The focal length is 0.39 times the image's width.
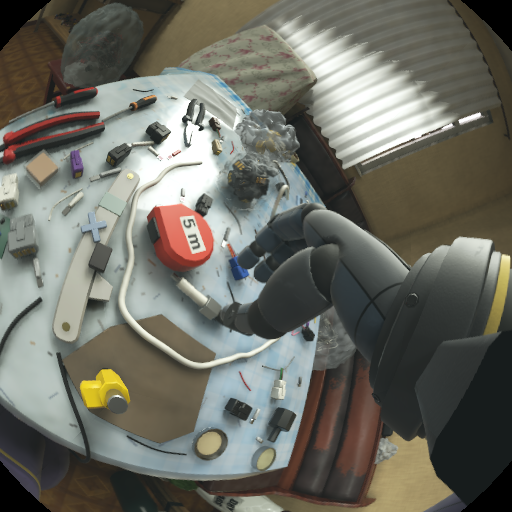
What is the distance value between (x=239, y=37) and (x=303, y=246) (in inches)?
39.38

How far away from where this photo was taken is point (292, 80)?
557 millimetres

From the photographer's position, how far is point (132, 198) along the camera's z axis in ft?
0.596

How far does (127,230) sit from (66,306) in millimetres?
94

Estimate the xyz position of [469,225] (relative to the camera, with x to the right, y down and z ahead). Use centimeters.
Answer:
(155.4, -22.2, 81.5)

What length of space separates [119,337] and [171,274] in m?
0.082

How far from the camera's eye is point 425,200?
1.025 m

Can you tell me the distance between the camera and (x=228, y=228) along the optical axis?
27.5 cm

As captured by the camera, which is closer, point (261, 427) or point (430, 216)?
point (261, 427)

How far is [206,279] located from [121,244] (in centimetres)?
10.6

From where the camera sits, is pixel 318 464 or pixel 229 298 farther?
pixel 318 464

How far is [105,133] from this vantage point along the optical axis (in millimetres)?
162

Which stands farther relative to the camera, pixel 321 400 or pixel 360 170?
pixel 360 170

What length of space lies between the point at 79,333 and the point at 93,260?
61 millimetres

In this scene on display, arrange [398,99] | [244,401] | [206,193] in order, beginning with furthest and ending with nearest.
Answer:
[398,99], [206,193], [244,401]

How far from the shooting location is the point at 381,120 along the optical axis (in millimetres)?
785

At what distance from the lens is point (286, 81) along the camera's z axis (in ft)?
1.834

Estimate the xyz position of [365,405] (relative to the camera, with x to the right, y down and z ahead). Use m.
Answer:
(0.471, 0.643, 0.584)

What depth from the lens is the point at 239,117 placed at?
1.404 feet

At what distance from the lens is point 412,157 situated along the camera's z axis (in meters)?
0.890

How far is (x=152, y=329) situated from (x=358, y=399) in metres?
0.913

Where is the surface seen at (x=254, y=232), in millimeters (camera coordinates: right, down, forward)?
(-2, -39, 325)

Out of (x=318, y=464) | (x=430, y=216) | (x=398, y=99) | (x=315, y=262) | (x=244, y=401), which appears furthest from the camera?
(x=430, y=216)
